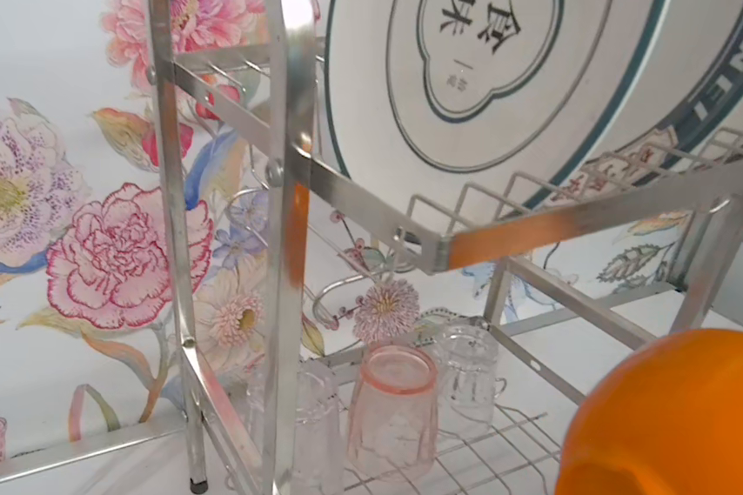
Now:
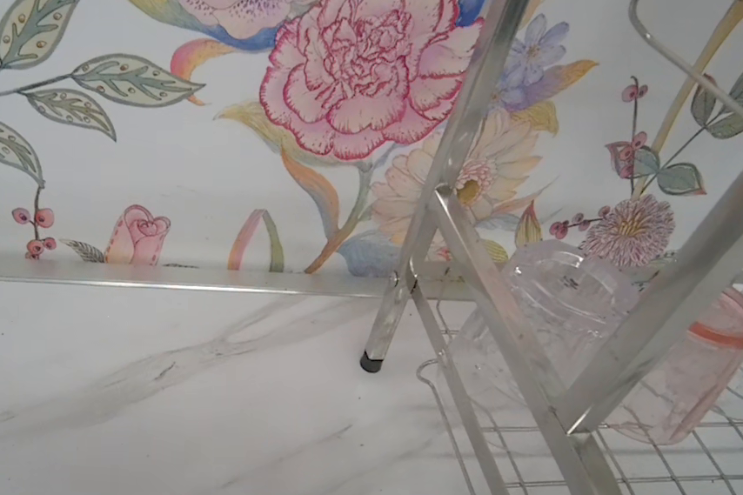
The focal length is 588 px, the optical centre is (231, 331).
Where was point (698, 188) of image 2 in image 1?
[417, 264]
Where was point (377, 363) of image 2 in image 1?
[202, 485]
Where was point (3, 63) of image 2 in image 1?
out of view
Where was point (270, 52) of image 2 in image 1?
[46, 269]
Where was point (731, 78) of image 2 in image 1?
hidden
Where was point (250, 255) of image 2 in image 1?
[86, 423]
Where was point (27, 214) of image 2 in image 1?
out of view
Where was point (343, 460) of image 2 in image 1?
out of view
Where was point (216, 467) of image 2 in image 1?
out of view
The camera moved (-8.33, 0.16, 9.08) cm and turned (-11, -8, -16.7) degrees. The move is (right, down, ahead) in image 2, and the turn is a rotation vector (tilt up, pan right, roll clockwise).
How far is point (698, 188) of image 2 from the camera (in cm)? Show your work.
Same point in image 1: (417, 264)
Lens distortion: small, but non-square pixels can throw off triangulation
Depth by eye ≈ 53.1 cm
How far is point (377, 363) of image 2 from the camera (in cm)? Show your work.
Same point in image 1: (202, 485)
Lens distortion: small, but non-square pixels can throw off triangulation
Depth by eye ≈ 44.0 cm
